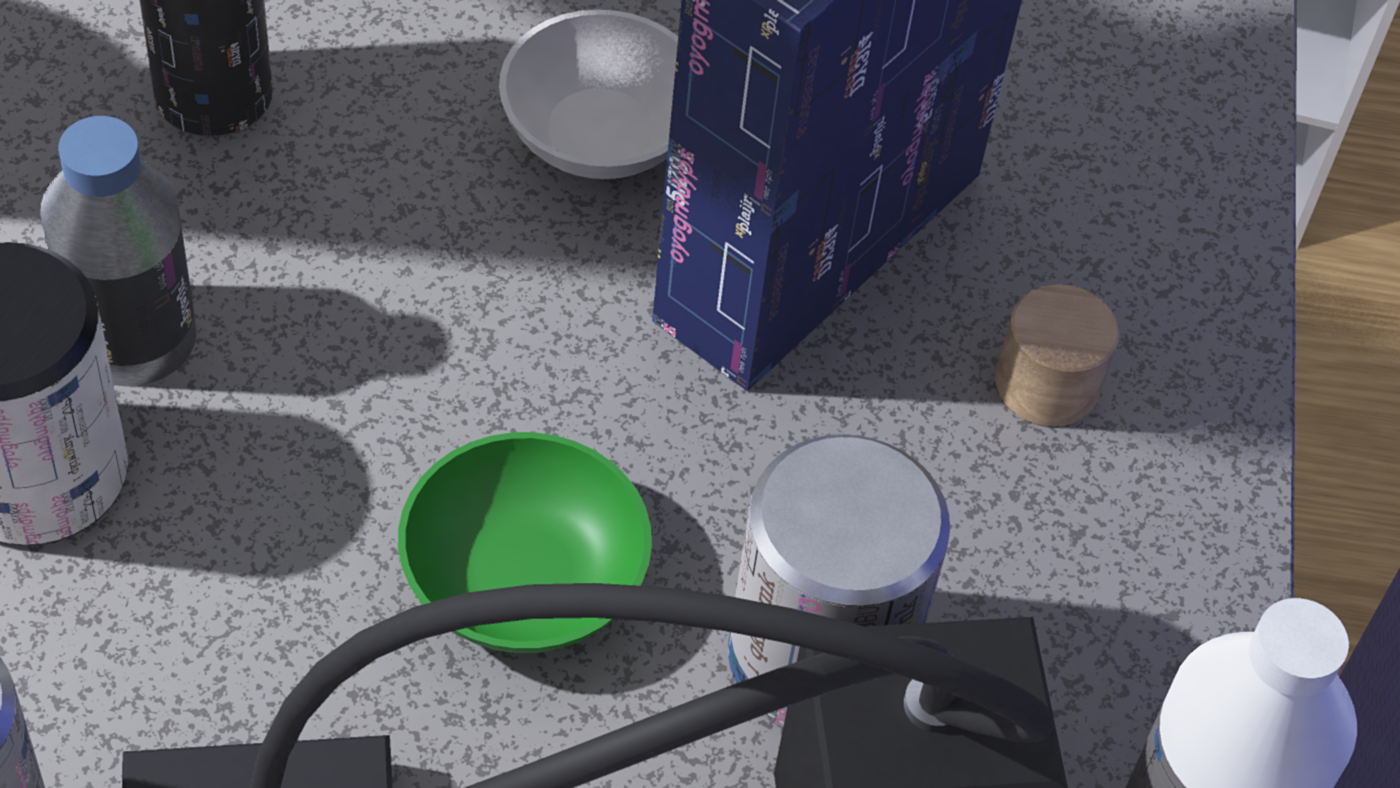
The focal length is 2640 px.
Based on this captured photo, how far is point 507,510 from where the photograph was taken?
1078mm

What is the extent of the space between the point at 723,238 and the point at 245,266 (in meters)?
0.22

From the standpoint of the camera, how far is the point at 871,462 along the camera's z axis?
978 mm

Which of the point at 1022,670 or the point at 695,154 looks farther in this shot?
the point at 695,154

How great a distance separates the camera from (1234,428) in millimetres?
1133

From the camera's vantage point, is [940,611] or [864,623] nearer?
[864,623]

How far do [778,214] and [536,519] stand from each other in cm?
16.3

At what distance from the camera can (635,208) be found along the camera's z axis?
1180 millimetres

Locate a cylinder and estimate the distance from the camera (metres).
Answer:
(1056, 354), 1.096 metres

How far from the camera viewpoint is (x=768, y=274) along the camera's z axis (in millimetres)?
1062

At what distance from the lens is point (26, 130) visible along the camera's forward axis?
118.1 cm

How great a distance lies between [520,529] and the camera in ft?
3.53

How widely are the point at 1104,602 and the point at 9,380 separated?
442mm

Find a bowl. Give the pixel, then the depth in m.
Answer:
[523,530], 1.075 m

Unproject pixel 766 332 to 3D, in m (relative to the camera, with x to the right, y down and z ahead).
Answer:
(0.028, -0.026, 1.101)

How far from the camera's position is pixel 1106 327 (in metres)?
1.11

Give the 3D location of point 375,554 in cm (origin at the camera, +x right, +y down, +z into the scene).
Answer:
(-13.1, 6.5, 106.8)

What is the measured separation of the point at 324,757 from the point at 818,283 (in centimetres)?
29.4

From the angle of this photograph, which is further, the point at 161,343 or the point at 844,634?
the point at 161,343
